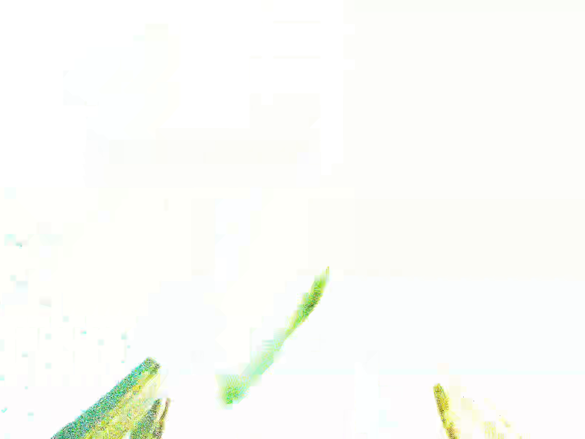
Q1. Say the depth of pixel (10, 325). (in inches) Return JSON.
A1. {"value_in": 4.2}

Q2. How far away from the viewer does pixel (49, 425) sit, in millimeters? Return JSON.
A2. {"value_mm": 130}

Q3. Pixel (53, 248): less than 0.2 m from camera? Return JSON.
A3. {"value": true}

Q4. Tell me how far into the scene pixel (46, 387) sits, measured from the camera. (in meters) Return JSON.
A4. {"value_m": 0.124}

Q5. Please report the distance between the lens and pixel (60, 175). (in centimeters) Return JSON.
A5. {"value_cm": 10.8}

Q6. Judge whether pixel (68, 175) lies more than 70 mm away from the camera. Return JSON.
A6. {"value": true}

